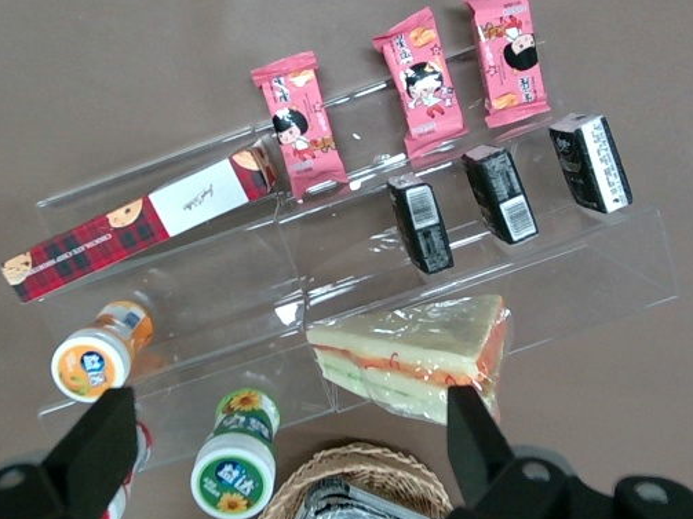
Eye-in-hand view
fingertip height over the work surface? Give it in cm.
40.0

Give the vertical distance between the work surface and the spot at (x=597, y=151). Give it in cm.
14.3

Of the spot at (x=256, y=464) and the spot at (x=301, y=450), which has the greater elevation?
spot at (x=256, y=464)

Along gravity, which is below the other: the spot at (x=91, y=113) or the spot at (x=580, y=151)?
spot at (x=91, y=113)

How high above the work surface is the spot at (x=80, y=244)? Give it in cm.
11.2

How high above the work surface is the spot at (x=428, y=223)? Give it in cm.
14.4

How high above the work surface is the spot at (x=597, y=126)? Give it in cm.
14.4

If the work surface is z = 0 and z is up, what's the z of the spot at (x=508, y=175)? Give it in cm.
14.2

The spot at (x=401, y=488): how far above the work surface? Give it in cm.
4.1

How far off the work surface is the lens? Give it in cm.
54.4

